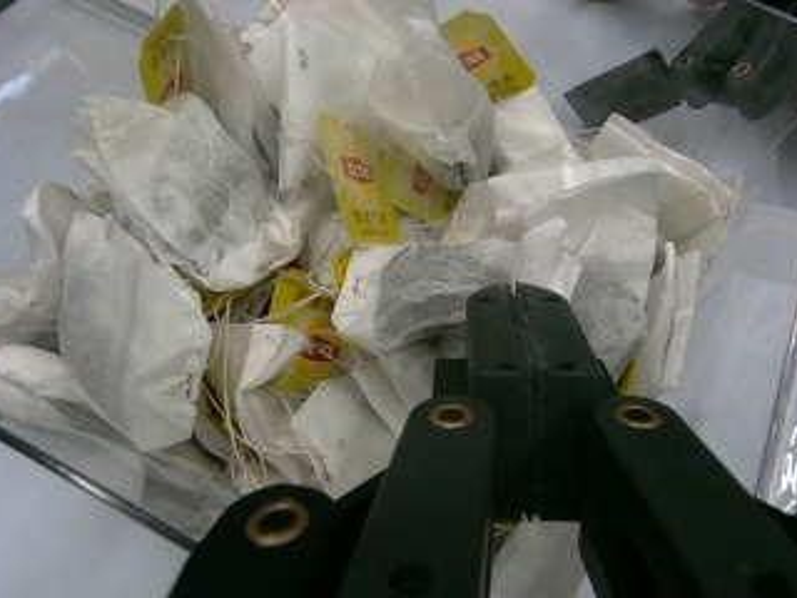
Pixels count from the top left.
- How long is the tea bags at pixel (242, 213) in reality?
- 5.4 centimetres.
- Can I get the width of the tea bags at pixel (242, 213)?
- 3.2 centimetres.
